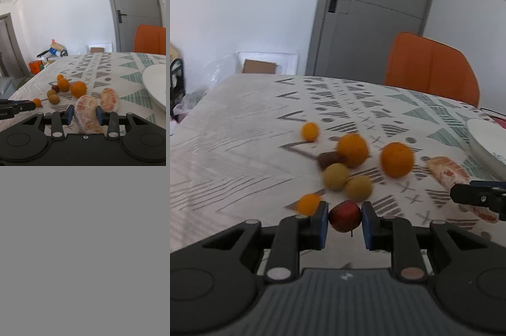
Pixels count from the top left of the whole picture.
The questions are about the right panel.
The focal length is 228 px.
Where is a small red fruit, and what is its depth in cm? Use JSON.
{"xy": [344, 215], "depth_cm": 13.4}
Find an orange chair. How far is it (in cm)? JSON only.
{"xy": [431, 71], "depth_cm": 86.8}
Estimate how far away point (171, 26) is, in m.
1.129
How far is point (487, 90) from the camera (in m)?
1.081
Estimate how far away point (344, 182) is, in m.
0.222
